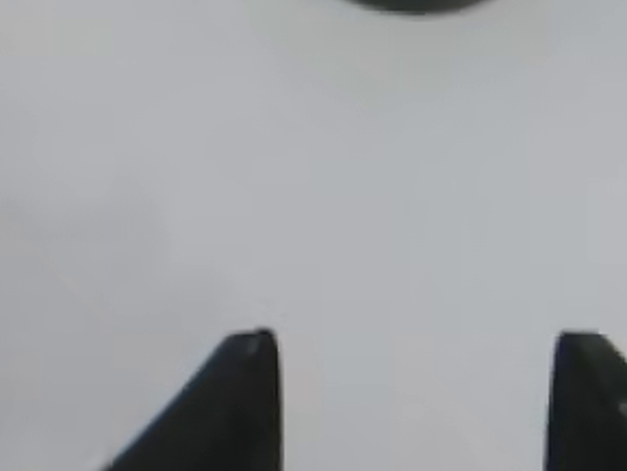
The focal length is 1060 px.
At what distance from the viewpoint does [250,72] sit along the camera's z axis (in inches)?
13.50

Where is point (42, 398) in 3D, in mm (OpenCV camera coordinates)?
(-77, 45, 318)

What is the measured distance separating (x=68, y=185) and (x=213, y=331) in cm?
6.3

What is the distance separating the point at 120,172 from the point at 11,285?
0.045 meters

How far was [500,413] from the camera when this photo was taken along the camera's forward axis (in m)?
0.325

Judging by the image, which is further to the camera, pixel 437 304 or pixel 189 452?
pixel 437 304

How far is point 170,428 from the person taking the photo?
9.7 centimetres

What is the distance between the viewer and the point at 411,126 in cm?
34.2

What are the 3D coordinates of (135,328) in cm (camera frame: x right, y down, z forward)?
(-5.2, 2.7, 32.4)

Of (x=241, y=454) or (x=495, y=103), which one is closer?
(x=241, y=454)

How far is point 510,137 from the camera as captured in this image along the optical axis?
1.128 ft

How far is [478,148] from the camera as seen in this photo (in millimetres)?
342

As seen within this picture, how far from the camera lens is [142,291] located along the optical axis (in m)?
0.326

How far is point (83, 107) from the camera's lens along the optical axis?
1.106 ft

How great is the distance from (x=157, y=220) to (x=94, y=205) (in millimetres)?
19

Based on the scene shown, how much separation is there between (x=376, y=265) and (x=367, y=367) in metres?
0.031

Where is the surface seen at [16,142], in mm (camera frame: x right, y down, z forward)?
(-90, -29, 333)

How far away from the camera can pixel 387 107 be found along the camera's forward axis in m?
0.343

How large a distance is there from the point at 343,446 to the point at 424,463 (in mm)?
24

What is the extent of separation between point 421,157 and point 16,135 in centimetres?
12.6

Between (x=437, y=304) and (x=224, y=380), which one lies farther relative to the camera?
(x=437, y=304)
